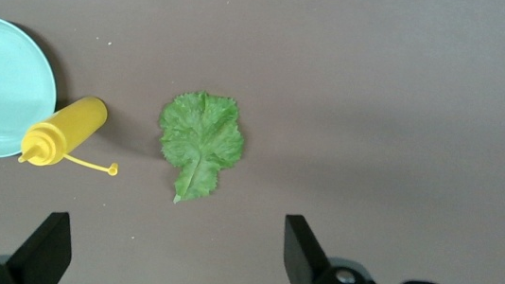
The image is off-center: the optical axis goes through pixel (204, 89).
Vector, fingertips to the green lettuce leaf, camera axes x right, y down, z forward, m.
(0.010, 0.013, 0.344)
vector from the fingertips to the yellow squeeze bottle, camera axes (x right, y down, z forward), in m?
(-0.148, -0.009, 0.210)
